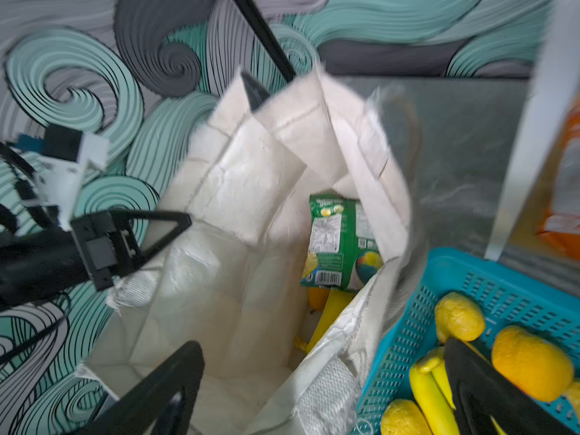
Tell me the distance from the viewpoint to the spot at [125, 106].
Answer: 527 mm.
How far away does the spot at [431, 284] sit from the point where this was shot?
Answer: 288 mm.
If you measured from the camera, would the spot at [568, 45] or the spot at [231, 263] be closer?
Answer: The spot at [568, 45].
